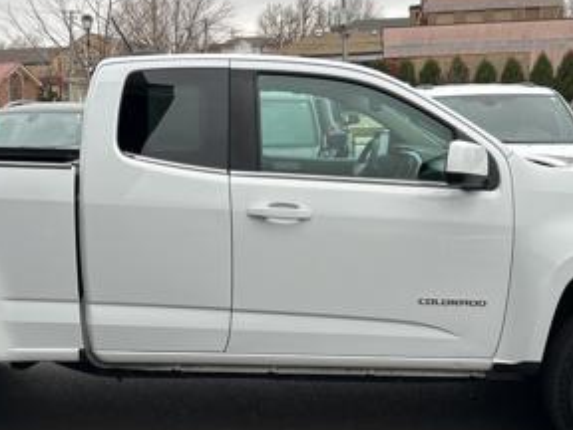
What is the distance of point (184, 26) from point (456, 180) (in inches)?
946

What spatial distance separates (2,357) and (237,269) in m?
1.18

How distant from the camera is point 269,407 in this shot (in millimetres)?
5558

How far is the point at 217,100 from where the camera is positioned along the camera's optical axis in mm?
4479

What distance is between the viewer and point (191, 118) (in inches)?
176

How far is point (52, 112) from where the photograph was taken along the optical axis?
35.7ft

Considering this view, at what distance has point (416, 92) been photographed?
4.59 meters

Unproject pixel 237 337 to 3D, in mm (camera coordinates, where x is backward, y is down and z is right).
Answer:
(-4457, 574, -231)

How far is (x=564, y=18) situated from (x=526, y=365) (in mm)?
77961

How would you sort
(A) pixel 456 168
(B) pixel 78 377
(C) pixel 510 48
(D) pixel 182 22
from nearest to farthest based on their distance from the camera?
1. (A) pixel 456 168
2. (B) pixel 78 377
3. (D) pixel 182 22
4. (C) pixel 510 48

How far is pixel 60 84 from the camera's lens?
52479mm

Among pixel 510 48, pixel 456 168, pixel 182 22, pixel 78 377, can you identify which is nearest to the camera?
pixel 456 168

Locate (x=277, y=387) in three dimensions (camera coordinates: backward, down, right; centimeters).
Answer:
(-594, 107, -6)

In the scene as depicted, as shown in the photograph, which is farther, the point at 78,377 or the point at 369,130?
the point at 78,377

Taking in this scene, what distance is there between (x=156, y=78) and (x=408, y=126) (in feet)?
3.99

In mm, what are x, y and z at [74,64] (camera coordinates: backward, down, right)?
(-31254, -5009, -7057)

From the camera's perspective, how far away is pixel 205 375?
15.0 feet

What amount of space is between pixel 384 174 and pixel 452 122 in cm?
39

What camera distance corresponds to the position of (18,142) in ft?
34.5

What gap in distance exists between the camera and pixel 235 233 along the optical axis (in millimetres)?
4348

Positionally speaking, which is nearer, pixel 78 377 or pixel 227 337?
pixel 227 337

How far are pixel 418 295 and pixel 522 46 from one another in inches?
2843

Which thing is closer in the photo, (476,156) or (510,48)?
(476,156)
